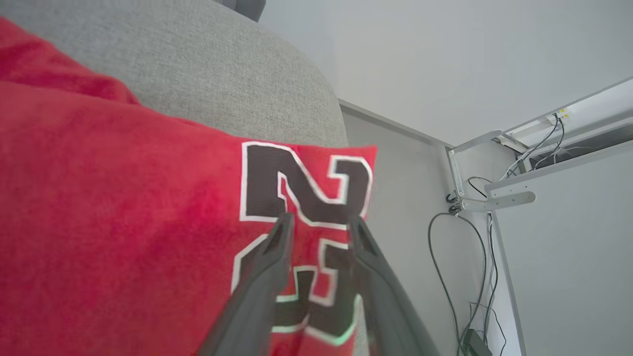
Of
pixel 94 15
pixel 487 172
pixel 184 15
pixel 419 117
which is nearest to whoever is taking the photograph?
pixel 94 15

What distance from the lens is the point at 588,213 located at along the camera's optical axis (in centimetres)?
64.3

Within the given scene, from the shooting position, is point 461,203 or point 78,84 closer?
point 78,84

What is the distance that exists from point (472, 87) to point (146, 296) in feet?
2.776

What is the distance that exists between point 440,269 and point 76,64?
941mm

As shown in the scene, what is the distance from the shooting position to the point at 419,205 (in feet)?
2.777

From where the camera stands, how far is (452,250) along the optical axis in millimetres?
859

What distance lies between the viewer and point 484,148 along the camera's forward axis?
1.170 metres

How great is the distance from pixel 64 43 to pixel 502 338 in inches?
50.61

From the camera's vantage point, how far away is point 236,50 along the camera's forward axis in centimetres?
22.9

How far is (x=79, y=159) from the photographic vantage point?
0.397 ft

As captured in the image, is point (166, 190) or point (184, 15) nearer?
point (166, 190)

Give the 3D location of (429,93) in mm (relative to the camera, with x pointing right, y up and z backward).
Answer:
(334, 248, -712)

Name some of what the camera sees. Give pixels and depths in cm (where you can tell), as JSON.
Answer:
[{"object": "garment", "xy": [124, 222]}, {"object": "metal bracket", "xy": [494, 200], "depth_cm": 86.2}]

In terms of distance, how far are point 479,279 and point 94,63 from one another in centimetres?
114.9

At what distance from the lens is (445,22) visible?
512 millimetres

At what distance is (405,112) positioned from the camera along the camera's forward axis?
79.0cm

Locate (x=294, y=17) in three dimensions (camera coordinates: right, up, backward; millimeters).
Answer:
(-42, 320, -480)
